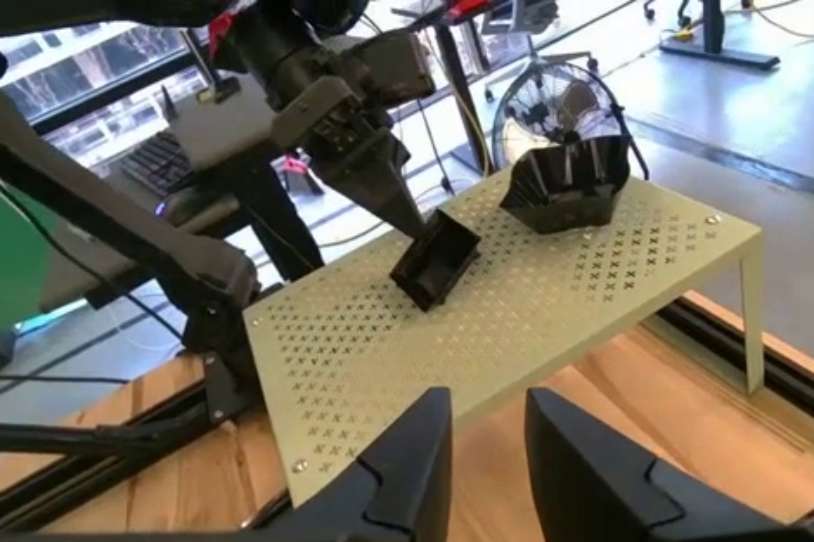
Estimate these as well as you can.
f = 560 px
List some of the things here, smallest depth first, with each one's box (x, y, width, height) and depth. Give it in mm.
- beige perforated metal rack: [246, 173, 518, 331]; 386 mm
- black plastic part: [501, 135, 131, 99]; 420 mm
- black keyboard: [121, 132, 75, 65]; 1091 mm
- black fan: [492, 62, 138, 108]; 2045 mm
- black plastic part: [433, 24, 54, 141]; 2517 mm
- black plastic part: [660, 0, 119, 71]; 3012 mm

